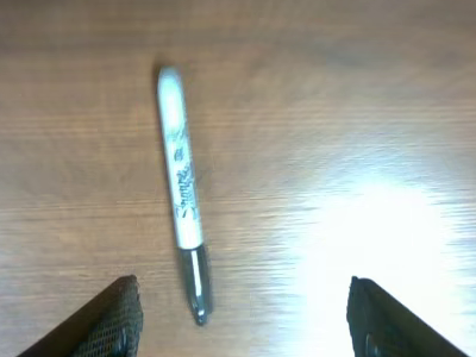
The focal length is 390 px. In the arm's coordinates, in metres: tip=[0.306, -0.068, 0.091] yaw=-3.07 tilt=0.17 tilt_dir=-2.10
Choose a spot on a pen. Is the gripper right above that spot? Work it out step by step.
Pen: pixel (180, 167)
Where the gripper would land: (227, 165)
Error right in the image ≈ -0.024 m
Error up in the image ≈ 0.002 m
Image right, in the arm's axes = (cos(yaw), sin(yaw)) = (cos(-3.07), sin(-3.07)) = (-0.997, -0.072)
Image up, in the arm's axes = (-sin(yaw), cos(yaw)) = (0.072, -0.997)
Move = error right × image right + error up × image up = -0.024 × (-0.997, -0.072) + 0.002 × (0.072, -0.997) = (0.024, 0.000) m
New position = tip + move = (0.306, -0.068) + (0.024, 0.000) = (0.330, -0.068) m
Distance to move = √(0.024² + 0.000²) = 0.024 m
Lined up (within 0.02 m)? 0.024 ≥ 0.02, so no
